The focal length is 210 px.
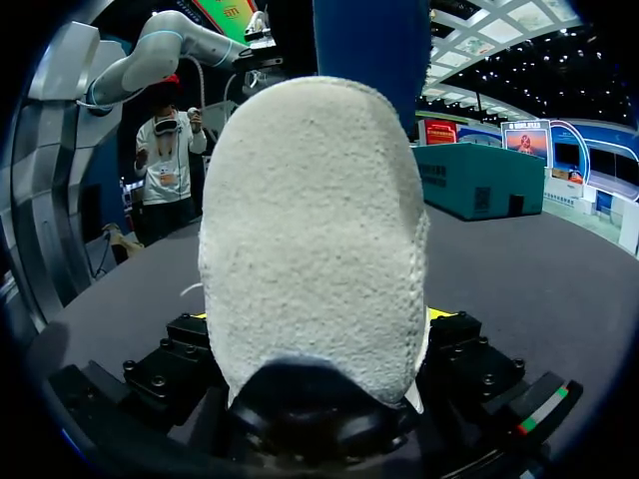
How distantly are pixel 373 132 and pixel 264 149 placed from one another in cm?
2.7

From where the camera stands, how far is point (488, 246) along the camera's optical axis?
21.6 centimetres

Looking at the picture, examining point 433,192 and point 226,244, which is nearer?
point 226,244

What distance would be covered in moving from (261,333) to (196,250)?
0.31 meters

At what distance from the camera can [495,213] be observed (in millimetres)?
312

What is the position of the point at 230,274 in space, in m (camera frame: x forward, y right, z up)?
(0.048, -0.023, -0.011)

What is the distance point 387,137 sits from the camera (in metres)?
0.05

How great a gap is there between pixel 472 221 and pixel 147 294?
1.642 ft

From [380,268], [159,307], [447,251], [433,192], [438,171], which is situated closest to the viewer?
[380,268]

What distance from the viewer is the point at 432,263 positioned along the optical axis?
0.20 m

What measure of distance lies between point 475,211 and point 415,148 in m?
0.26

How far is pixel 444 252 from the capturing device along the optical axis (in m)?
0.22

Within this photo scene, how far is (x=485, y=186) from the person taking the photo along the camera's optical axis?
29.6 centimetres

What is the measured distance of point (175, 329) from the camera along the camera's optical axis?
61mm

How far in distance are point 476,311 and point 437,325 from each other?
0.09m

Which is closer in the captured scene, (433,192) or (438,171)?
(438,171)

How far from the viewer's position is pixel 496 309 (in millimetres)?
115

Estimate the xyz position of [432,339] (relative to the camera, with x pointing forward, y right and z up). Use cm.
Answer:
(6.6, 4.2, -4.3)

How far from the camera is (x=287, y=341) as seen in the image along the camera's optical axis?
1.69 inches

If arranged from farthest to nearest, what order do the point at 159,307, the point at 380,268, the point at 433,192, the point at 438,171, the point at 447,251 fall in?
the point at 433,192, the point at 438,171, the point at 447,251, the point at 159,307, the point at 380,268

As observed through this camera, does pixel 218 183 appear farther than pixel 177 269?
No

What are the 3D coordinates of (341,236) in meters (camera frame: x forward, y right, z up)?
(0.046, 0.004, -0.001)
